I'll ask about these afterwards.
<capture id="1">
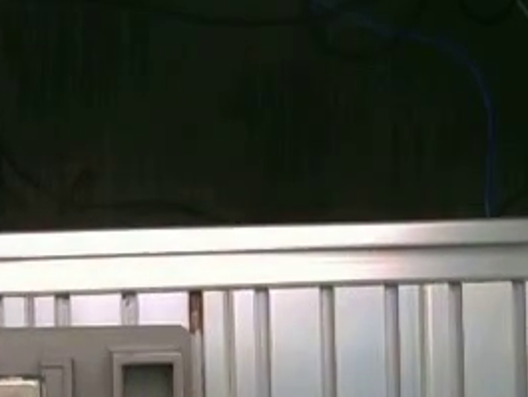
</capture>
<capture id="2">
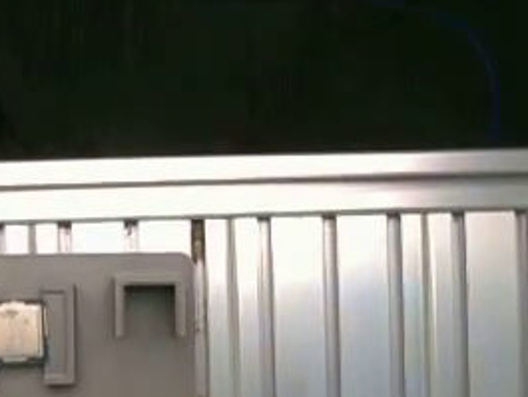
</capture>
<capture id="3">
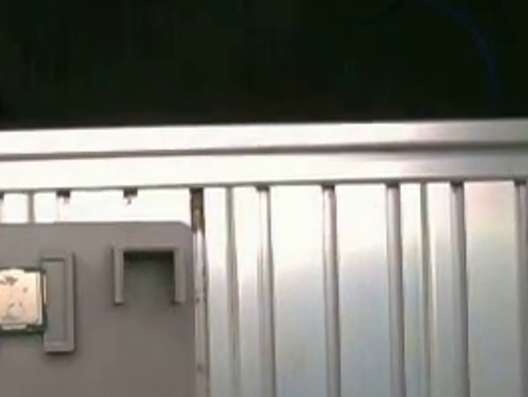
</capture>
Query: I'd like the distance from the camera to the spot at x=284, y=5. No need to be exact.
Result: 136 cm
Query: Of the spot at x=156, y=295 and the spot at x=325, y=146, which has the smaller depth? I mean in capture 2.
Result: The spot at x=156, y=295
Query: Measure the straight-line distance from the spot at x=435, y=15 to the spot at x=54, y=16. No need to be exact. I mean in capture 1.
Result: 63 cm
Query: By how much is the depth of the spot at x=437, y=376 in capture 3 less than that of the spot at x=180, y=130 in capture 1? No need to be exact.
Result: 82 cm
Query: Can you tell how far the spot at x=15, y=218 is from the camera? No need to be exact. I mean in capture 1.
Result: 125 cm
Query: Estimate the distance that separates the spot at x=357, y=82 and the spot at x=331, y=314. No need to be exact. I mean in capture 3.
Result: 93 cm
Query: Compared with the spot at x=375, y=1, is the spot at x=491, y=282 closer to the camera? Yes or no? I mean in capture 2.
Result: Yes
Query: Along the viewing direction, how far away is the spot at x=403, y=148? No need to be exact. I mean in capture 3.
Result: 50 cm
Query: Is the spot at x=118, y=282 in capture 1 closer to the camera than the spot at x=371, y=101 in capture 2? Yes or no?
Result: Yes
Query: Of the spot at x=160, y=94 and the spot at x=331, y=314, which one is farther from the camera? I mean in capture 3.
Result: The spot at x=160, y=94
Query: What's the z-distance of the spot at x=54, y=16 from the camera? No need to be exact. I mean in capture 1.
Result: 130 cm
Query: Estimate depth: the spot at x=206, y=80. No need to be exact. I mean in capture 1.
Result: 133 cm
